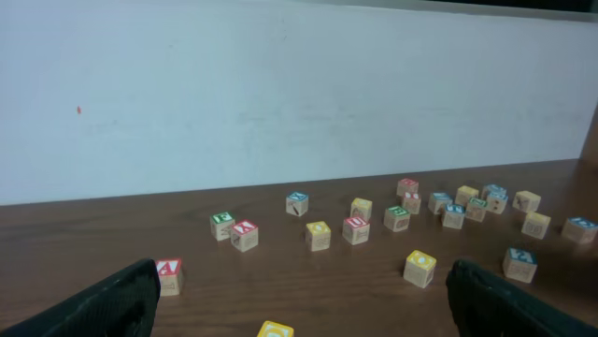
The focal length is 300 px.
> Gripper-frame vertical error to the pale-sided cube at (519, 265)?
down 214 millimetres
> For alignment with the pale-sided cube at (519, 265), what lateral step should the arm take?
right 286 millimetres
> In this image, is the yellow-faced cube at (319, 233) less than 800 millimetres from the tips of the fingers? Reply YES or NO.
YES
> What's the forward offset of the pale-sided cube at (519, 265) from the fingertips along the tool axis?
228 millimetres
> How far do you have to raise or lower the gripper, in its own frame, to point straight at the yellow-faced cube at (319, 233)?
down 204 millimetres
